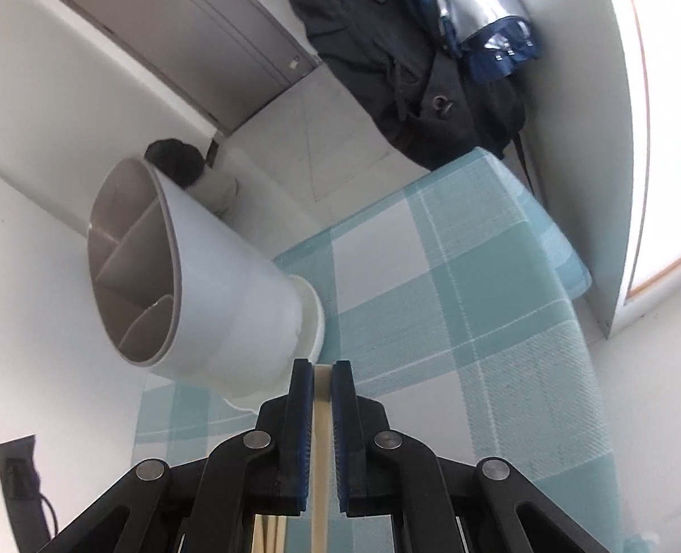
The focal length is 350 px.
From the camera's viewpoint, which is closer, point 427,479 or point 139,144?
point 427,479

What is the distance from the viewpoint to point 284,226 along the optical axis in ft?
3.92

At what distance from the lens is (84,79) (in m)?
1.33

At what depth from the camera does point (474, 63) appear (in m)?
0.24

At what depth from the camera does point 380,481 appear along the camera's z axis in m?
0.07

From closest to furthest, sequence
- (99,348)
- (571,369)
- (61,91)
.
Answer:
1. (571,369)
2. (99,348)
3. (61,91)

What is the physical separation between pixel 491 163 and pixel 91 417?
3.884ft

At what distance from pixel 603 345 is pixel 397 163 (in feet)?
2.52

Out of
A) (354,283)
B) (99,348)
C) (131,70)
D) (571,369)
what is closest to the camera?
(571,369)

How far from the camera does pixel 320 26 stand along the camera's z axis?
0.867ft

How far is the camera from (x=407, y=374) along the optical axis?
0.20 m

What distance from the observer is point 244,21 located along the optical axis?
1.72 metres

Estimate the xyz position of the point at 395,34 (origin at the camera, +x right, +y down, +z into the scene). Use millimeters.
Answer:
(54, -225, 263)

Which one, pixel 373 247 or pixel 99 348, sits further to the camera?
pixel 99 348

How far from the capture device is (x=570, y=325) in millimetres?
149

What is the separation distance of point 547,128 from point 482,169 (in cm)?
19.1

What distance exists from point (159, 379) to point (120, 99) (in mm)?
2007

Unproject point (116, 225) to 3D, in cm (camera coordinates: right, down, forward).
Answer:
(-16.4, -3.8, 21.6)

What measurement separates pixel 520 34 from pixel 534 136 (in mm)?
223

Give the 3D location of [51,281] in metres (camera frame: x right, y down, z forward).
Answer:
(-0.974, 0.014, 0.874)

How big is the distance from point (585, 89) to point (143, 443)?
1.834ft

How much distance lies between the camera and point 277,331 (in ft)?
0.71

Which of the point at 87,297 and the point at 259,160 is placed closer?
the point at 87,297
